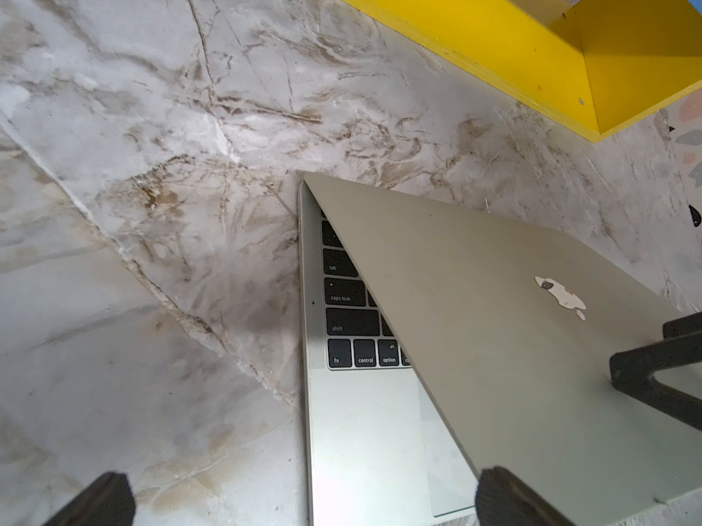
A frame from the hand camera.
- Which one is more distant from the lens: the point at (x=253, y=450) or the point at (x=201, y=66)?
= point at (x=201, y=66)
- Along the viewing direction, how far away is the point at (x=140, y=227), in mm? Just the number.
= 177
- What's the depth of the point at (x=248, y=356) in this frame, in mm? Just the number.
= 191
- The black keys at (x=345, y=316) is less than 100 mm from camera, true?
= No
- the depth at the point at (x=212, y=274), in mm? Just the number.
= 192
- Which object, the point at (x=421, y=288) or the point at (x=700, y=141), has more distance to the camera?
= point at (x=700, y=141)
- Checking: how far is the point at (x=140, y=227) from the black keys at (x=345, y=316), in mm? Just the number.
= 129
